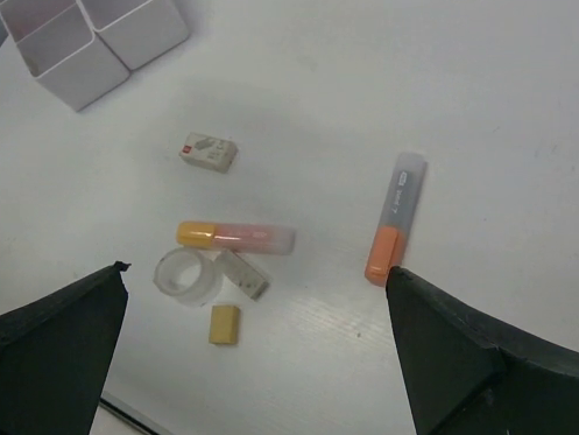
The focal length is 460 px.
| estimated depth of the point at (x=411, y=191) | 38.5 cm. |
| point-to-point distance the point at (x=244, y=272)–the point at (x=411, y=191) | 16.0 cm. |
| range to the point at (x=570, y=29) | 40.7 cm. |
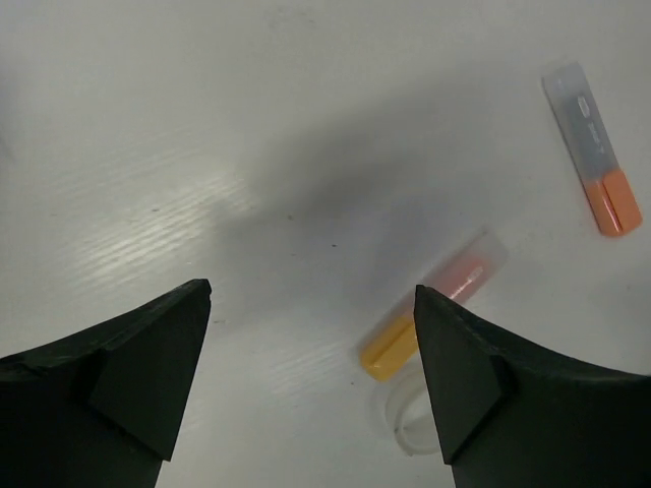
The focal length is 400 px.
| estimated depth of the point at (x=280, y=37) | 22.5 cm. |
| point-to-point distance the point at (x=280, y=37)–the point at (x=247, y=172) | 7.9 cm. |
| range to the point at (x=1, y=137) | 21.3 cm. |
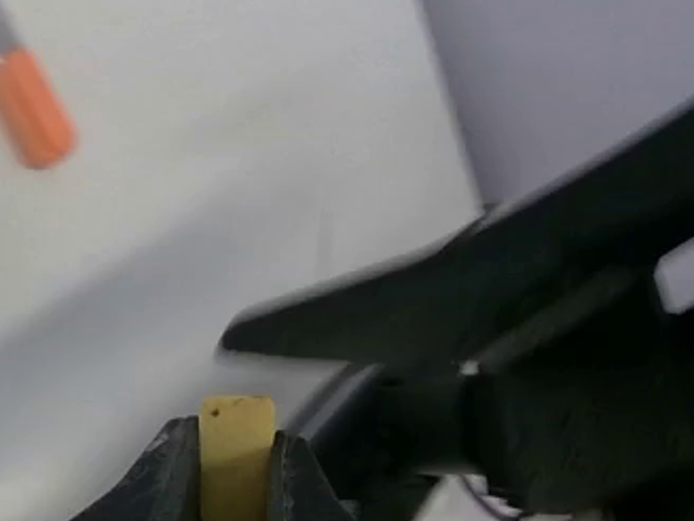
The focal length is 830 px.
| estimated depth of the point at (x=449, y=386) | 48.9 cm. |
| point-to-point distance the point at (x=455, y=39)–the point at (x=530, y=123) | 9.3 cm. |
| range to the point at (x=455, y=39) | 72.1 cm. |
